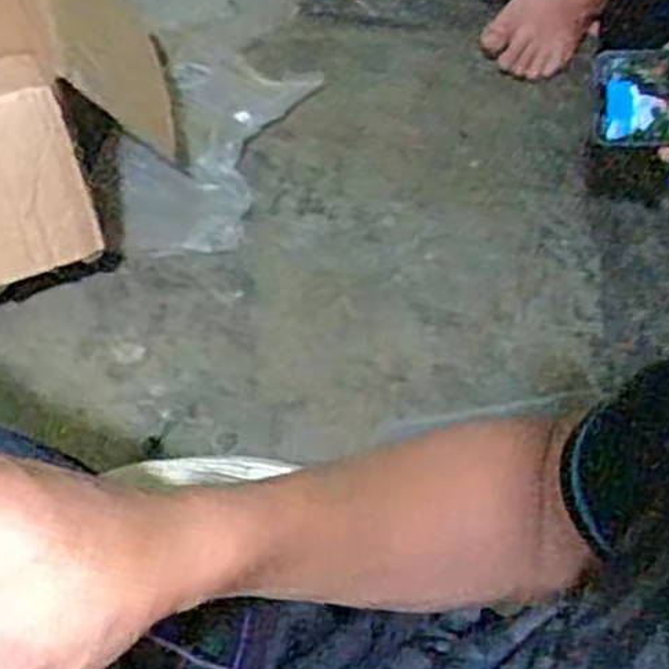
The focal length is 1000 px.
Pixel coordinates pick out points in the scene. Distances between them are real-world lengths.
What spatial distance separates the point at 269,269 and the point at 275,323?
75 mm

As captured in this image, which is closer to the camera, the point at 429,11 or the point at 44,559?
the point at 44,559

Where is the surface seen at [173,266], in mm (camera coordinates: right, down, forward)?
(-170, -72, 1060)

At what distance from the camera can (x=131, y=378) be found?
98.2cm

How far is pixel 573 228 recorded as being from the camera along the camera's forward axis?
105.8 cm

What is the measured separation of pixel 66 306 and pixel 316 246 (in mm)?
263

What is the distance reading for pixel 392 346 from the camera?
3.238 feet

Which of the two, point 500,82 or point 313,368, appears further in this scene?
point 500,82

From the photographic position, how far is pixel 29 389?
97.0cm

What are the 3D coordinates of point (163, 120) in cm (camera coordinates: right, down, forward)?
(-19.3, -24.1, 112.5)

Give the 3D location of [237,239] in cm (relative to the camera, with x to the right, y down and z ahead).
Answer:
(-10.3, -10.2, 106.9)

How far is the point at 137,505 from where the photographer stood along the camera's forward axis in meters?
0.325

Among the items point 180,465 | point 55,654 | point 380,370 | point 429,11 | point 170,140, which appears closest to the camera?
point 55,654

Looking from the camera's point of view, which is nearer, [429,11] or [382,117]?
[382,117]

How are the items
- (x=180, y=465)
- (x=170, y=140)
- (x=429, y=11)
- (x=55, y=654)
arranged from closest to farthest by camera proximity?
(x=55, y=654) < (x=180, y=465) < (x=170, y=140) < (x=429, y=11)

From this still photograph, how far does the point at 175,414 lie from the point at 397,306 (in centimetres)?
24.4

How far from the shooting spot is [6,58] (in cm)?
120.5

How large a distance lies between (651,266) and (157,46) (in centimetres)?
63.6

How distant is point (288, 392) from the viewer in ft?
3.150

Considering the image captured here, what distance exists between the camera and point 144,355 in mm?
996

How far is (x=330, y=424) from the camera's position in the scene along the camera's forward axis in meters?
0.938

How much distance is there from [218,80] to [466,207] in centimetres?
33.9

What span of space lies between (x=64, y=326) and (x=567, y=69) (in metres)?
0.633
